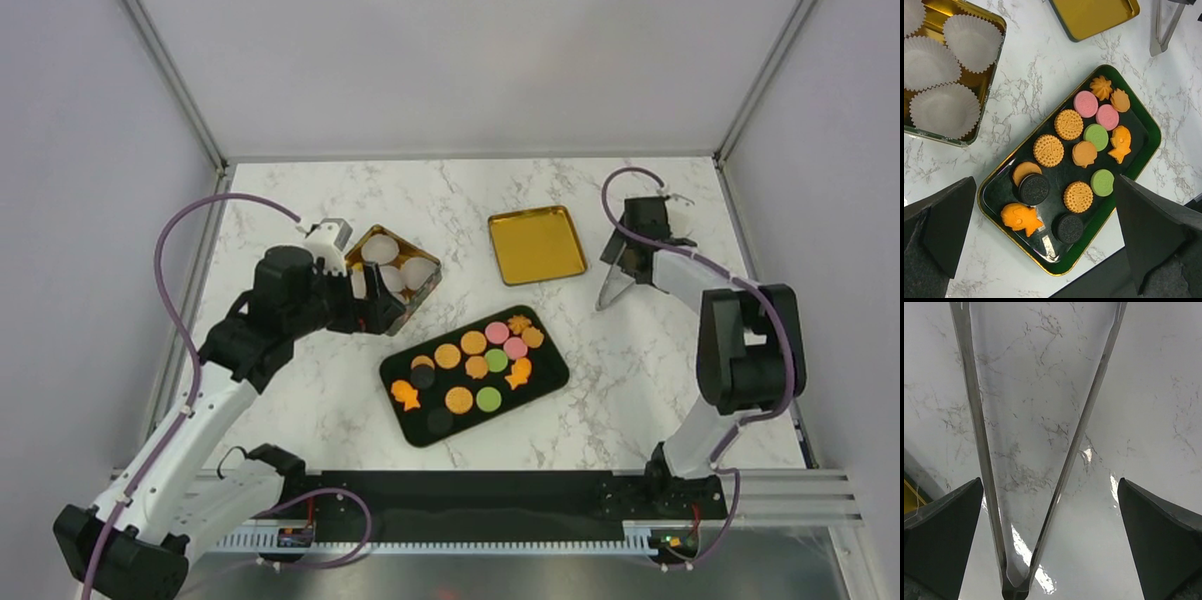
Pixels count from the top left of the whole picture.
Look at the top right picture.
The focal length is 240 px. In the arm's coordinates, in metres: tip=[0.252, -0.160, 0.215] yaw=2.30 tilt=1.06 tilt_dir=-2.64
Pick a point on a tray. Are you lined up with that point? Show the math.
Tray: at (995, 195)
Spot straight below the gripper: (990, 181)
Error right in the image ≈ 0.009 m
Error up in the image ≈ -0.020 m
Image right, in the arm's axes = (cos(yaw), sin(yaw)) = (cos(2.30), sin(2.30)) = (-0.666, 0.746)
Image up, in the arm's axes = (-sin(yaw), cos(yaw)) = (-0.746, -0.666)
Move = error right × image right + error up × image up = 0.009 × (-0.666, 0.746) + (-0.020) × (-0.746, -0.666) = (0.009, 0.020) m
New position = tip + move = (0.252, -0.160) + (0.009, 0.020) = (0.261, -0.140) m
Distance to move = √(0.009² + 0.020²) = 0.022 m
Lined up (within 0.02 m)? 0.022 ≥ 0.02, so no
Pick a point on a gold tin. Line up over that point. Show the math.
Gold tin: at (970, 80)
Spot straight below the gripper: (990, 181)
Error right in the image ≈ -0.032 m
Error up in the image ≈ 0.128 m
Image right, in the arm's axes = (cos(yaw), sin(yaw)) = (cos(2.30), sin(2.30)) = (-0.666, 0.746)
Image up, in the arm's axes = (-sin(yaw), cos(yaw)) = (-0.746, -0.666)
Move = error right × image right + error up × image up = -0.032 × (-0.666, 0.746) + 0.128 × (-0.746, -0.666) = (-0.074, -0.109) m
New position = tip + move = (0.252, -0.160) + (-0.074, -0.109) = (0.178, -0.269) m
Distance to move = √((-0.074)² + (-0.109)²) = 0.132 m
Lined up before the move (within 0.02 m)? 0.132 ≥ 0.02, so no
